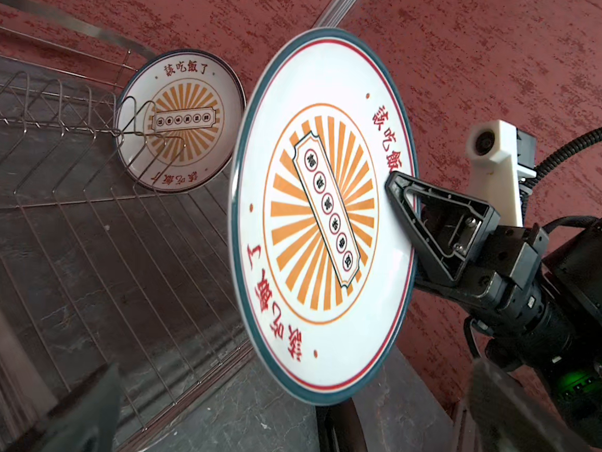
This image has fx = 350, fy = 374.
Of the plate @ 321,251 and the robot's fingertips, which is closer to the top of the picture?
the plate @ 321,251
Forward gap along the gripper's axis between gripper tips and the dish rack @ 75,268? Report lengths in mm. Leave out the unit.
192
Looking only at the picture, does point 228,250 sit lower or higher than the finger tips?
higher
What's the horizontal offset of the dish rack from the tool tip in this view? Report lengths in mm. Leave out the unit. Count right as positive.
-195
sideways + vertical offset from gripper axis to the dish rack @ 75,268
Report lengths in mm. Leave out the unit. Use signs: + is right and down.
-195, +121
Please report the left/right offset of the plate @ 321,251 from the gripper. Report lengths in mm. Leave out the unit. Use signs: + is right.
+16
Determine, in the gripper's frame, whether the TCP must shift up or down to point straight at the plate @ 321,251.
down
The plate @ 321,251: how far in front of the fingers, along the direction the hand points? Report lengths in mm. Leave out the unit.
89
